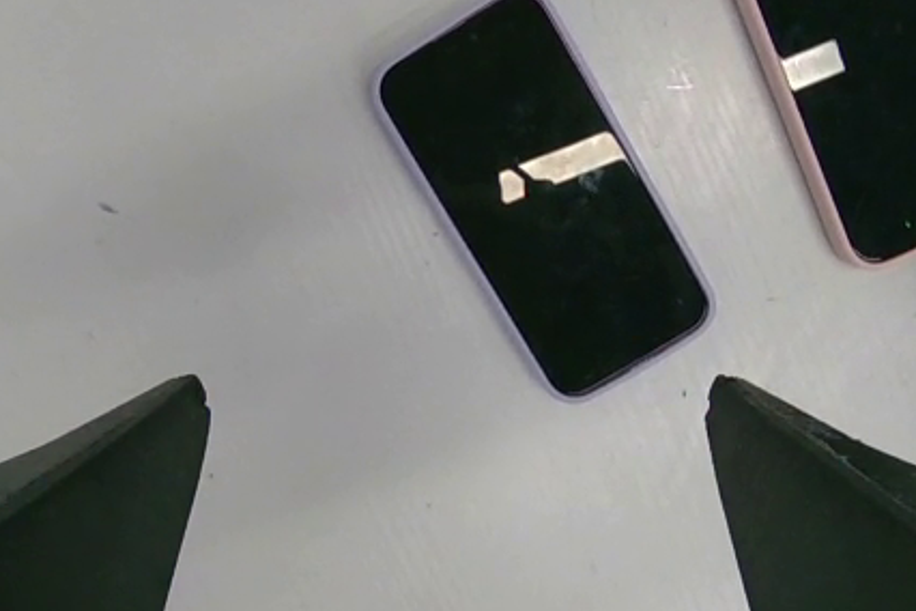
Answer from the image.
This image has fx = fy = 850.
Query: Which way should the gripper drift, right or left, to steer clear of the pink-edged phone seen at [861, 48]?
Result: Left
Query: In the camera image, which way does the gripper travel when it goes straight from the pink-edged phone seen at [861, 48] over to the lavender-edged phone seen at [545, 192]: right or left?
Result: Left
